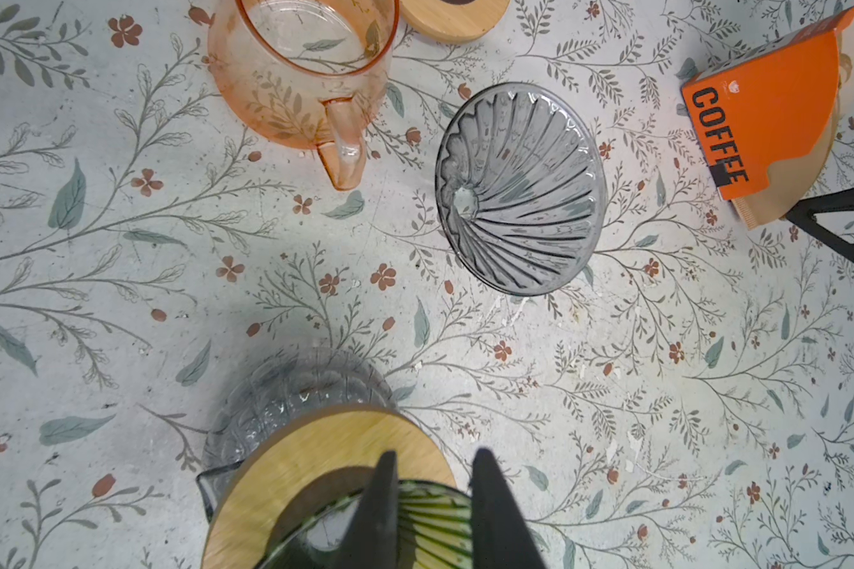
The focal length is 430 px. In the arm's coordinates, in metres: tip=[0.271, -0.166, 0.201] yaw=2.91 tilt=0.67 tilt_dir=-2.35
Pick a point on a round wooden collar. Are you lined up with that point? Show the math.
Round wooden collar: at (321, 455)
Going straight down, the gripper lands at: (314, 348)
Error right in the picture ≈ -0.011 m
Error up in the picture ≈ -0.022 m
Picture right, in the arm's axes = (cos(yaw), sin(yaw)) = (cos(2.91), sin(2.91)) = (-0.973, 0.230)
Picture up, in the arm's axes = (-sin(yaw), cos(yaw)) = (-0.230, -0.973)
Move = error right * picture right + error up * picture up = -0.011 * (-0.973, 0.230) + (-0.022) * (-0.230, -0.973) = (0.016, 0.019) m
New position = tip + move = (0.271, -0.166) + (0.016, 0.019) = (0.287, -0.147) m
Length of the move = sqrt(0.016^2 + 0.019^2) = 0.025 m
Lined up (within 0.02 m)? 0.025 >= 0.02, so no
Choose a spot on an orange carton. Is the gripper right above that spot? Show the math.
Orange carton: at (767, 106)
Going straight down, the gripper lands at: (314, 348)
Error right in the picture ≈ 0.348 m
Error up in the picture ≈ 0.167 m
Picture right, in the arm's axes = (cos(yaw), sin(yaw)) = (cos(2.91), sin(2.91)) = (-0.973, 0.230)
Picture up, in the arm's axes = (-sin(yaw), cos(yaw)) = (-0.230, -0.973)
Move = error right * picture right + error up * picture up = 0.348 * (-0.973, 0.230) + 0.167 * (-0.230, -0.973) = (-0.377, -0.082) m
New position = tip + move = (0.271, -0.166) + (-0.377, -0.082) = (-0.106, -0.248) m
Length of the move = sqrt((-0.377)^2 + (-0.082)^2) = 0.386 m
Lined up (within 0.02 m)? 0.386 >= 0.02, so no
